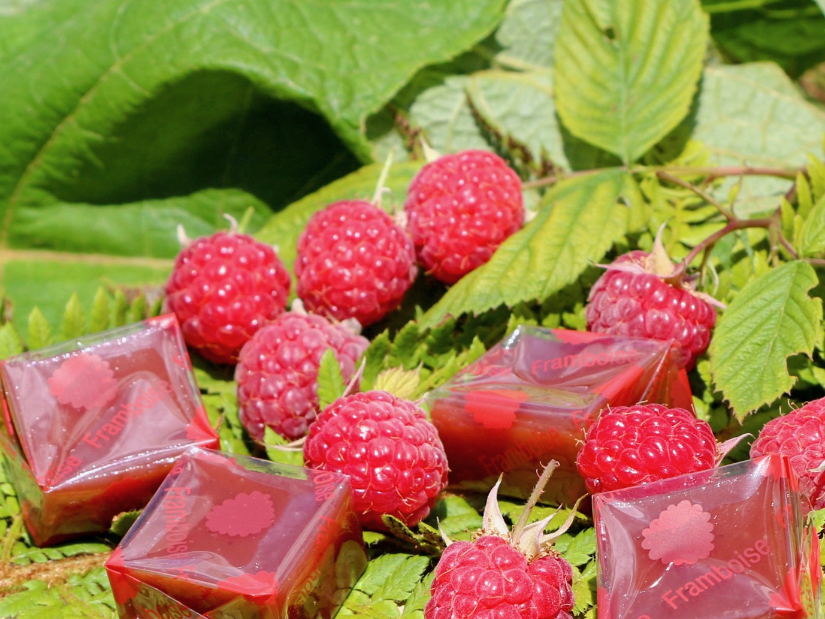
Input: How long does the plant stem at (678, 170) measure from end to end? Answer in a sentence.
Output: The maximum extent of the plant stem at (678, 170) is roughly 4.8 centimetres.
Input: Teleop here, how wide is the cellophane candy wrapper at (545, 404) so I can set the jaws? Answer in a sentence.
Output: A gripper closing on the cellophane candy wrapper at (545, 404) needs an opening of about 2.5 centimetres.
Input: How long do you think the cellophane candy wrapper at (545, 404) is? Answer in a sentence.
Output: Measured end to end, the cellophane candy wrapper at (545, 404) is approximately 3.5 centimetres.
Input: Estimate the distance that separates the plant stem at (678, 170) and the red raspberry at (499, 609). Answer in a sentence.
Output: The straight-line distance between the plant stem at (678, 170) and the red raspberry at (499, 609) is 10.4 centimetres.
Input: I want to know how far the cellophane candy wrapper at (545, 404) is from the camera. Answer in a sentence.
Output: The distance between the camera and the cellophane candy wrapper at (545, 404) comes out to 20.1 centimetres.
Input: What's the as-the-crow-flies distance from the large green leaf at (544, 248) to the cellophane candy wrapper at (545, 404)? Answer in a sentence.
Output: In the real scene, the large green leaf at (544, 248) and the cellophane candy wrapper at (545, 404) are separated by 4.0 centimetres, point to point.
